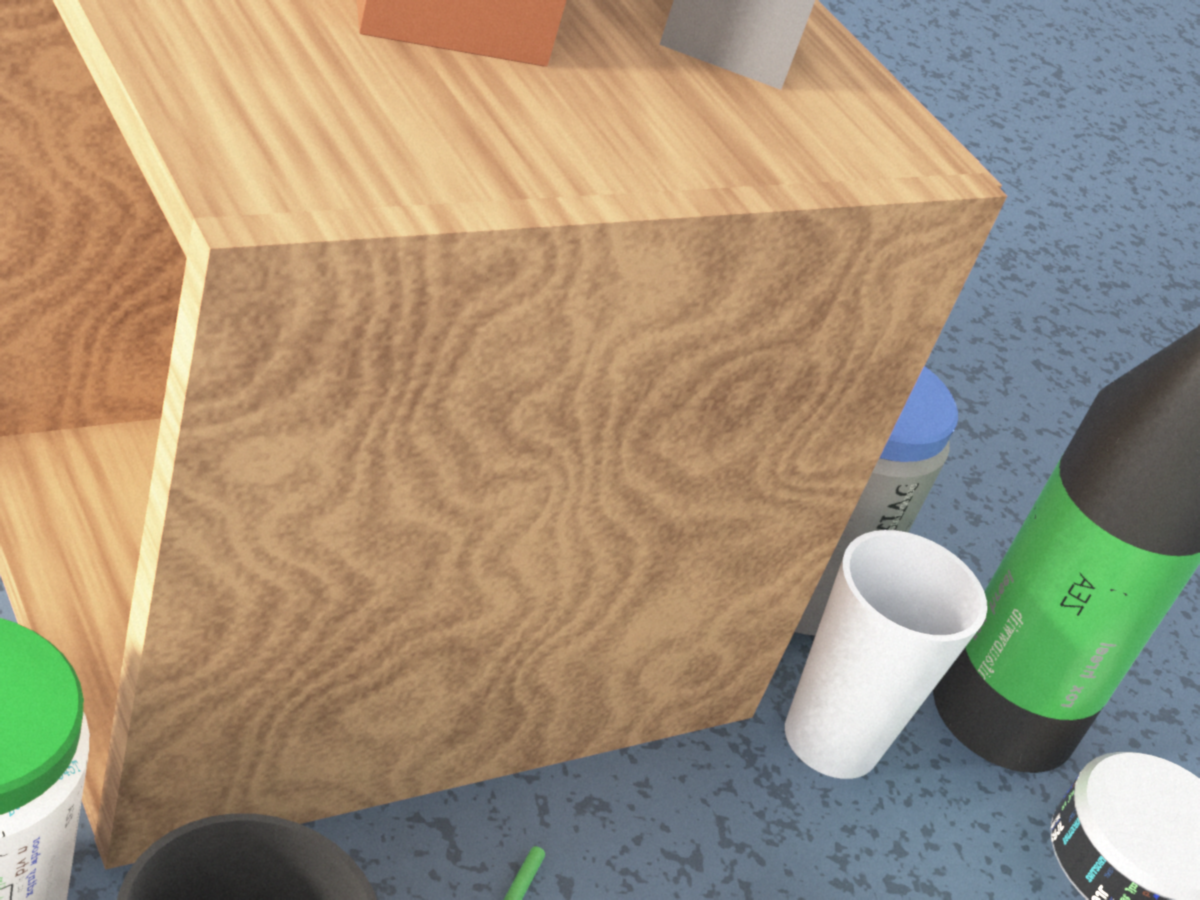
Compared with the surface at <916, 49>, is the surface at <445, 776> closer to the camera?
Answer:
yes
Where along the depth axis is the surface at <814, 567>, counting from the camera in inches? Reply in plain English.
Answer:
The estimated depth of the surface at <814, 567> from the camera is 31.9 inches.
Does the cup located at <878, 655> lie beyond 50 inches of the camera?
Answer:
no
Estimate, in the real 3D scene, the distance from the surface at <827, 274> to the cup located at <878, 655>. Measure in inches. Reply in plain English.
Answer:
Measured point to point, the surface at <827, 274> and the cup located at <878, 655> are 8.0 inches apart.
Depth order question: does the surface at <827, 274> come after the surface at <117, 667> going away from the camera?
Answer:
no
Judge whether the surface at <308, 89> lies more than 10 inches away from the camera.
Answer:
yes
